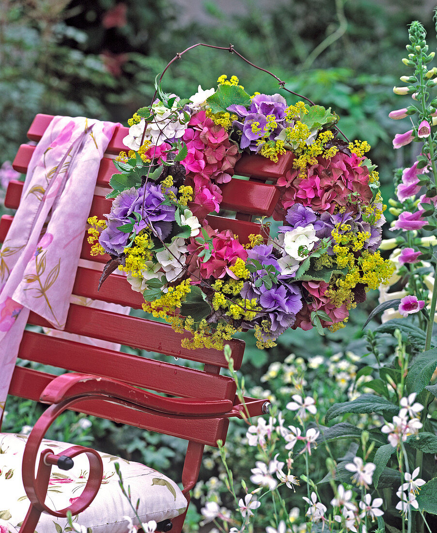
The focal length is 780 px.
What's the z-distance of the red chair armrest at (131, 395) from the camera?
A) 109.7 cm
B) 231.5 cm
A) 109.7 cm
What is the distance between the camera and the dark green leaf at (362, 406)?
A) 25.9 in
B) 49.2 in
B) 49.2 in
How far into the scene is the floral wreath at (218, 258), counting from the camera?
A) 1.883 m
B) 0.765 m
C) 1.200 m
C) 1.200 m
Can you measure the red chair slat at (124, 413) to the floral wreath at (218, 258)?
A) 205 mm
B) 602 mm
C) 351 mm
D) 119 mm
C) 351 mm
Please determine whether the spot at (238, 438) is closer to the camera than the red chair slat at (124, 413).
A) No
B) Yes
A) No
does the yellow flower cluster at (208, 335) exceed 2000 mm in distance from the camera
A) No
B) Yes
A) No
